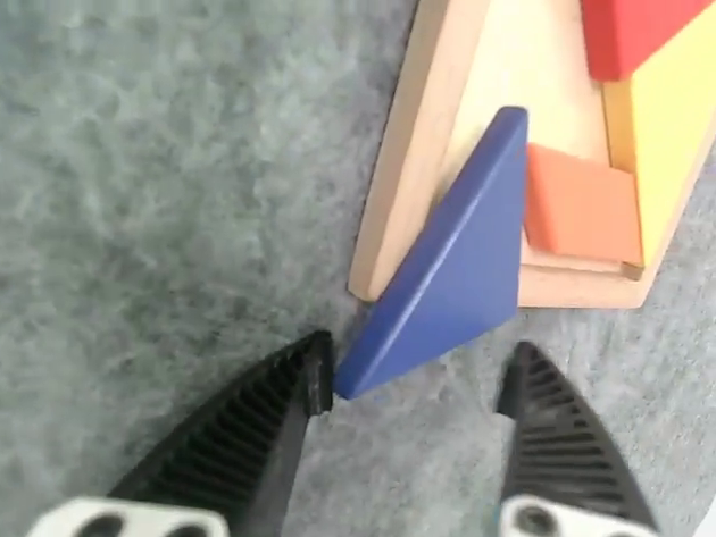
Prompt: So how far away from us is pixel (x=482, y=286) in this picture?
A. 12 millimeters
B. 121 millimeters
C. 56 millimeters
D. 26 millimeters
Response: B

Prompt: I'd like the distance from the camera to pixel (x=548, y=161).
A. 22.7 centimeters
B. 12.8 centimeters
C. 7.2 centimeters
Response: B

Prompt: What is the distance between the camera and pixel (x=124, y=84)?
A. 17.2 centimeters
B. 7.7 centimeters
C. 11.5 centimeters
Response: B

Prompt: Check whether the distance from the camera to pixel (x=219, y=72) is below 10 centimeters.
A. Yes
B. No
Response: A

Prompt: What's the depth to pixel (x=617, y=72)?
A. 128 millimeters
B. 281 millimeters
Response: A

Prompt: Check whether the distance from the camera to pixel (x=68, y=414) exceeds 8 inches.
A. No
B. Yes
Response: A

